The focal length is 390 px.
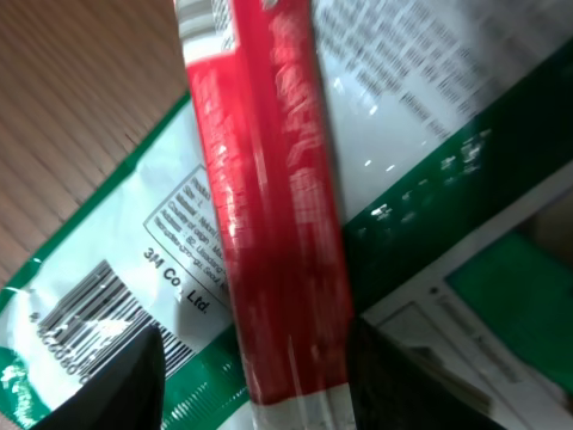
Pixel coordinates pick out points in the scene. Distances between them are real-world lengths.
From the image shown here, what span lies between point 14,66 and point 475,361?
14.9 cm

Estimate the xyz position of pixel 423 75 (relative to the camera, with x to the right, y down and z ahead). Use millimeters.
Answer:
(30, -31, 90)

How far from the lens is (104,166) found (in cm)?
10.8

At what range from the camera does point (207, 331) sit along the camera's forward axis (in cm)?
10.3

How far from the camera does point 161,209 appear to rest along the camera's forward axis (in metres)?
0.099

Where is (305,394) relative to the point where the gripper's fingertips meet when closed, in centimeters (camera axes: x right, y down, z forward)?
(1.5, 0.9, 0.1)

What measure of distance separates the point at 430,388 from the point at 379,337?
0.020 meters

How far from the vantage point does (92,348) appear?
10.4 cm

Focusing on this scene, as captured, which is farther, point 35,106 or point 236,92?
point 35,106

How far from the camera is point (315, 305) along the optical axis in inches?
3.64

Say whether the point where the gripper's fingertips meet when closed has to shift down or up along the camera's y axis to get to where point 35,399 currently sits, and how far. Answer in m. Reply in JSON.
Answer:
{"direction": "down", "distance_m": 0.021}

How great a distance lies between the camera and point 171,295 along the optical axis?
4.00 inches

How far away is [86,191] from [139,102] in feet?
0.101

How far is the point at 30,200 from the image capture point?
0.111 m

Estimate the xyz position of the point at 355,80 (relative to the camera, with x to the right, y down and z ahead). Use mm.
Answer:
(16, -31, 92)

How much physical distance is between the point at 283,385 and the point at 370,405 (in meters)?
0.022

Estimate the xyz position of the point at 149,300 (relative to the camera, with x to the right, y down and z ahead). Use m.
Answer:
(-0.037, 0.023, 0.102)

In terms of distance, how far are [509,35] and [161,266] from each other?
0.097 m

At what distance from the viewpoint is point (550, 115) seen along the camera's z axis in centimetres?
8.7

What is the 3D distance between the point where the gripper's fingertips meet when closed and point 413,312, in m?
0.043

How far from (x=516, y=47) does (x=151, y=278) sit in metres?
0.101

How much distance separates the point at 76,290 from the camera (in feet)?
0.338

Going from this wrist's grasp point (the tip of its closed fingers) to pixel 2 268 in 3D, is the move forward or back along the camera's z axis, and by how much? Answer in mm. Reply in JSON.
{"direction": "forward", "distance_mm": 20}
